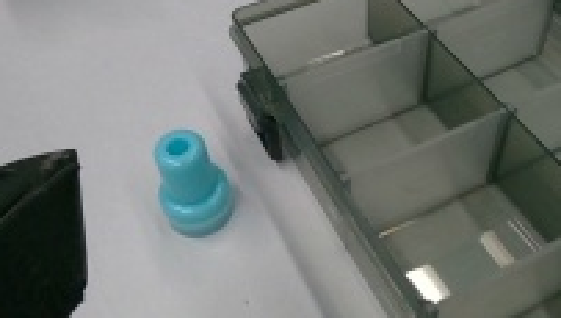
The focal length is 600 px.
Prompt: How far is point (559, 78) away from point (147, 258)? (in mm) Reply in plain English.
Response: About 191 millimetres.

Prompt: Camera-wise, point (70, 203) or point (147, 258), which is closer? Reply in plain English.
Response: Going with point (70, 203).

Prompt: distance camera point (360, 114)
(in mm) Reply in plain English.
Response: Approximately 247 millimetres.

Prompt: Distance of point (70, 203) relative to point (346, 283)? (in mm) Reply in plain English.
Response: About 144 millimetres.

